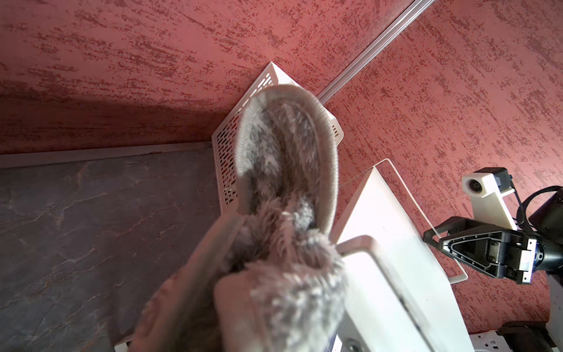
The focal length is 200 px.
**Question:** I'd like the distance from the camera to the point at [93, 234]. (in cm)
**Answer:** 30.7 centimeters.

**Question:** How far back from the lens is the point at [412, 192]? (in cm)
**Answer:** 74.6 centimeters.

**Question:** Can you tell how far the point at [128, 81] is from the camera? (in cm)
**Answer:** 31.4 centimeters.

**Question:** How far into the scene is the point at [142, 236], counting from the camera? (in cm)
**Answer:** 35.1 centimeters.

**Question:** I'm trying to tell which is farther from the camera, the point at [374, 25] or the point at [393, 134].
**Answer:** The point at [393, 134].

